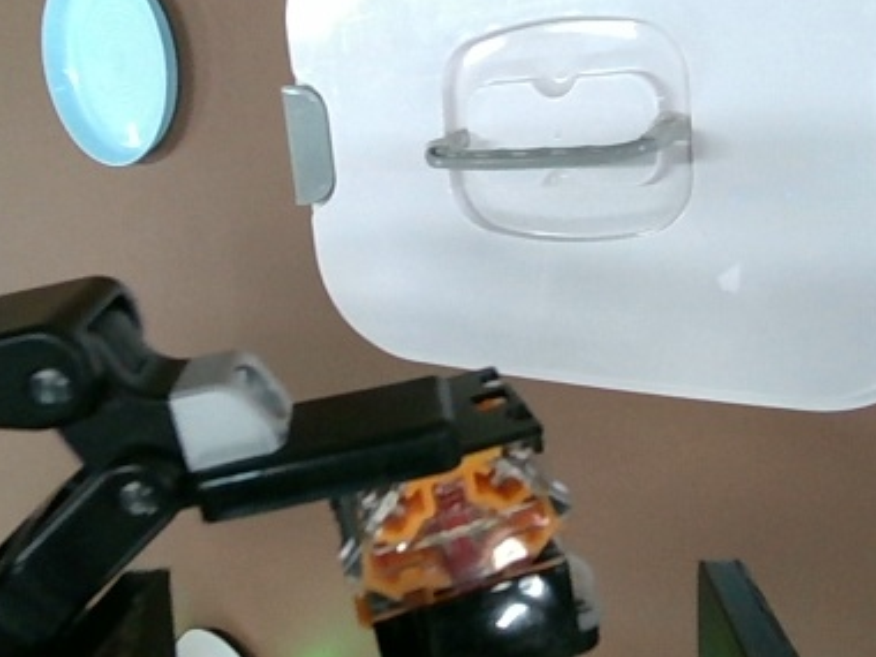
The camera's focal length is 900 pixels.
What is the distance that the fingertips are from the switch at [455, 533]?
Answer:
roughly 1.3 cm
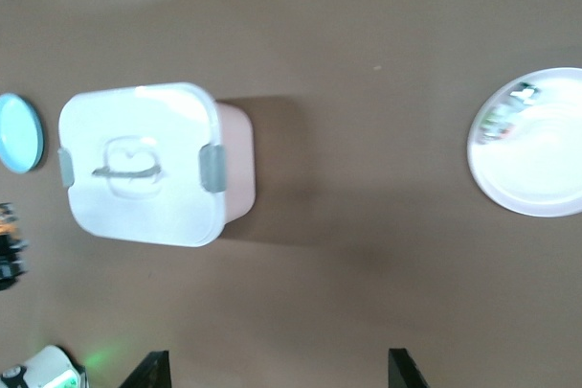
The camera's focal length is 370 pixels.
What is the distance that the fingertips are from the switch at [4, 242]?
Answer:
roughly 29.7 cm
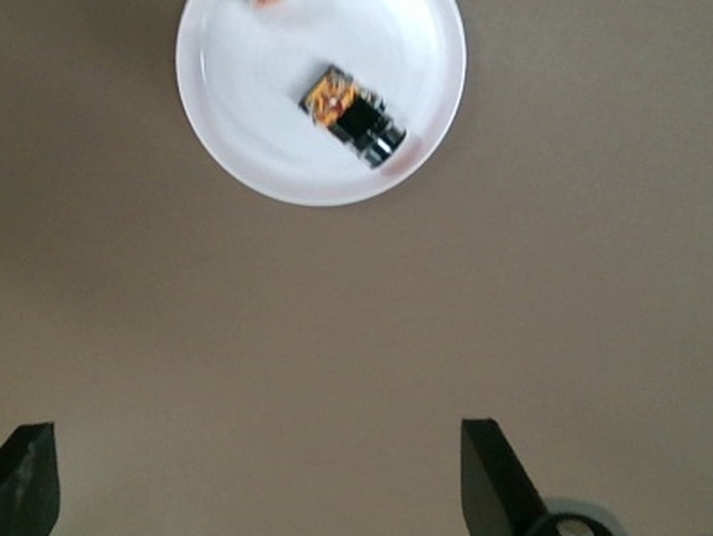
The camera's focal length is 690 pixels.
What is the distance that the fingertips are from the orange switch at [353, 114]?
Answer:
roughly 29.2 cm
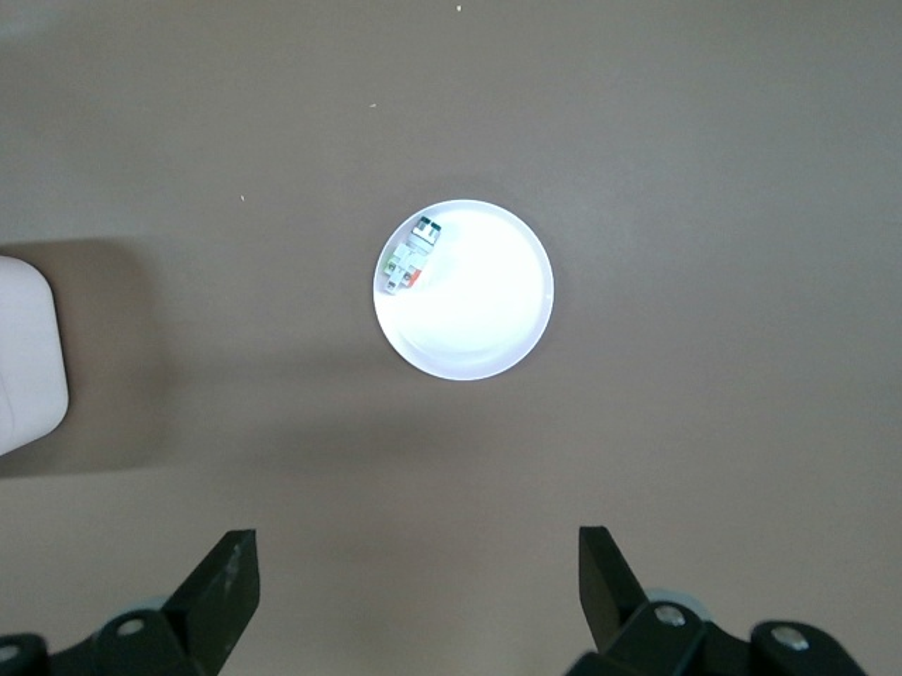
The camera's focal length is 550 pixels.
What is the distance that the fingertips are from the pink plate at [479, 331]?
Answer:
roughly 41.8 cm
